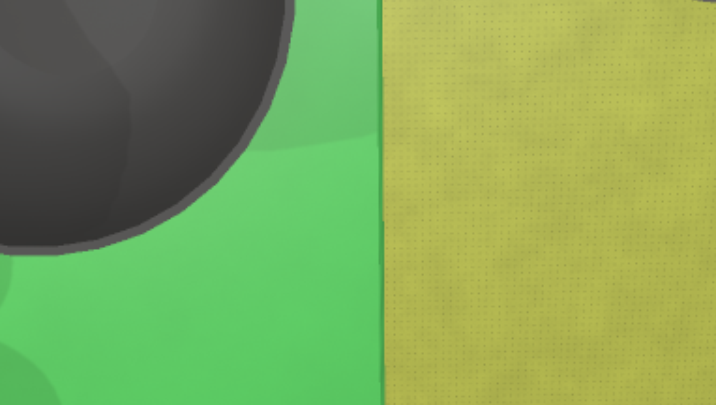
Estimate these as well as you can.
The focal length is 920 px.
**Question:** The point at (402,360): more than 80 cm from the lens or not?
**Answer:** yes

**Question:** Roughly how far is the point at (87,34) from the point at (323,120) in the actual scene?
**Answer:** roughly 8.8 cm

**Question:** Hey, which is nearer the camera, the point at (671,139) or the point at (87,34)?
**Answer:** the point at (87,34)

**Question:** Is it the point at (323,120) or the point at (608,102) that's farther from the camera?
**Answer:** the point at (608,102)

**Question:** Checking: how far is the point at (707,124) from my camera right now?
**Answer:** roughly 109.2 cm

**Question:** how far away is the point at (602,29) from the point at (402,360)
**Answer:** roughly 46.5 cm

